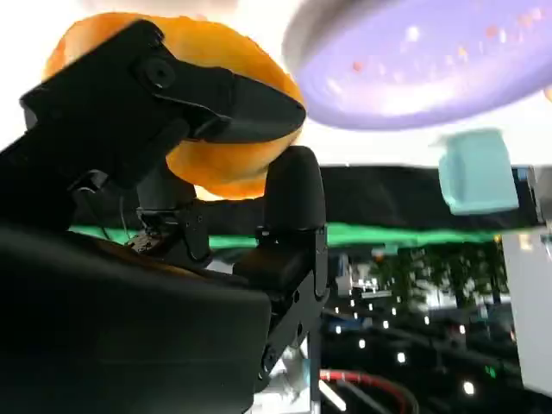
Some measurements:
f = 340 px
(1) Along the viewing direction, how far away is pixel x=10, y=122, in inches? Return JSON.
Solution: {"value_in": 12.2}
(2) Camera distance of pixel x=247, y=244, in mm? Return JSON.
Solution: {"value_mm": 791}
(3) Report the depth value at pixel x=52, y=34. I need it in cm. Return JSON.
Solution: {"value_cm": 19.0}
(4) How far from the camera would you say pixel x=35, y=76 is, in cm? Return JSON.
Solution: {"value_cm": 23.0}
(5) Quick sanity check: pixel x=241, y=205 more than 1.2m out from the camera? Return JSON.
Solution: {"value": false}
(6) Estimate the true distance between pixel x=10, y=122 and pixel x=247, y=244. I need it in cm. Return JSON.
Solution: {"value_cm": 53.9}
